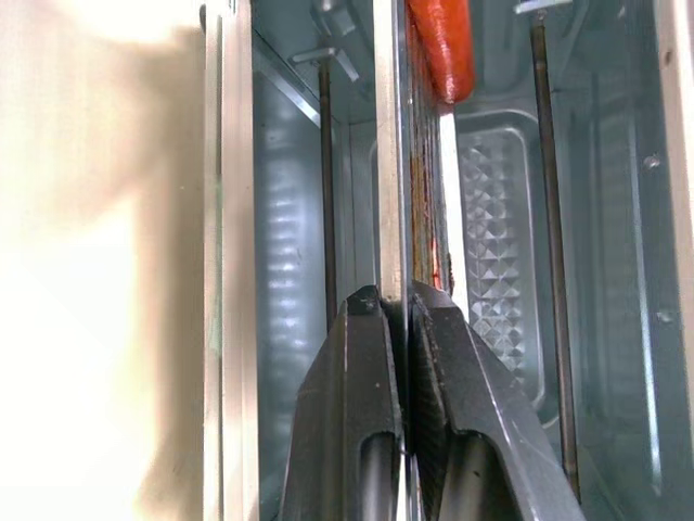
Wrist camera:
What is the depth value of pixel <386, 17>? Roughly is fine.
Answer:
Maybe 9 centimeters.
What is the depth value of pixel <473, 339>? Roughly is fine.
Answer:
Maybe 7 centimeters.
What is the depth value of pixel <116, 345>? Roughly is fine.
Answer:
Maybe 18 centimeters.
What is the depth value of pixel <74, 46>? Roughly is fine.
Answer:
Maybe 18 centimeters.
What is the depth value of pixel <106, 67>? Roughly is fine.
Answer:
Maybe 19 centimeters.
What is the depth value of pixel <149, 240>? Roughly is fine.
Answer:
Maybe 20 centimeters.
